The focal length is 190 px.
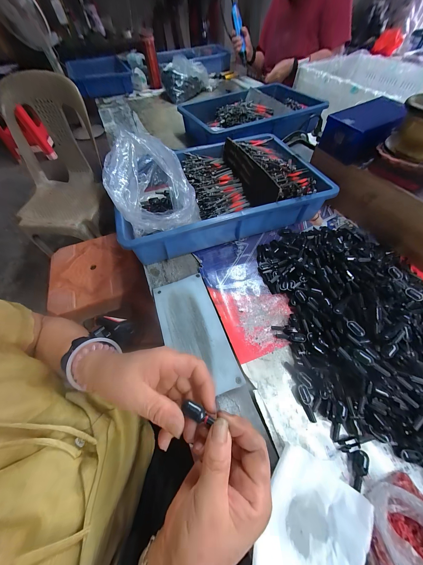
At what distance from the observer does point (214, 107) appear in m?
0.71

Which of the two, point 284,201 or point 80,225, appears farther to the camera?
point 80,225

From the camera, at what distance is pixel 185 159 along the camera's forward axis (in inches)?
19.05

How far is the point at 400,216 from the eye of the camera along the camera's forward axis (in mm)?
362

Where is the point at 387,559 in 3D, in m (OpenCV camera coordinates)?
(0.162, 0.255, 0.178)

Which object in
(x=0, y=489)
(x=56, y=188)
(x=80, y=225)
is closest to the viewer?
(x=0, y=489)

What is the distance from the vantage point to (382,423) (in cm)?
23.4

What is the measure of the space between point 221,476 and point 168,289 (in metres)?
0.26

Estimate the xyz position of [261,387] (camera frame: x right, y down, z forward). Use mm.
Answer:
(69, 145, 268)

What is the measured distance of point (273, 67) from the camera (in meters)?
0.88

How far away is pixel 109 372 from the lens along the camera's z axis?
194mm

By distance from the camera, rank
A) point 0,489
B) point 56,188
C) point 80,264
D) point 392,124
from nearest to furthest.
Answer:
point 0,489 → point 392,124 → point 80,264 → point 56,188

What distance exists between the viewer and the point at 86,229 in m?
0.87

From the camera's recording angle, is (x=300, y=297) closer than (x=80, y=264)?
Yes

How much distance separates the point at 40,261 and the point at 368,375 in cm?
183.1

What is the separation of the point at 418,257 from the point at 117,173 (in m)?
0.58

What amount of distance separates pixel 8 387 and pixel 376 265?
0.52 meters

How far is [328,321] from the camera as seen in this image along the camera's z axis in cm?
28.4

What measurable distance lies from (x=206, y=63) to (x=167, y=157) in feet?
4.14

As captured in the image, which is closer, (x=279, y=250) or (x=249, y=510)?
(x=249, y=510)

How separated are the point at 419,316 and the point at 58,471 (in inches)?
19.21

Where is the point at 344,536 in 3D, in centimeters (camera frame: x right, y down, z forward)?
(13.0, 24.8, 18.8)

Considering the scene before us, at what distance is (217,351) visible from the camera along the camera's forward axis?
294 mm
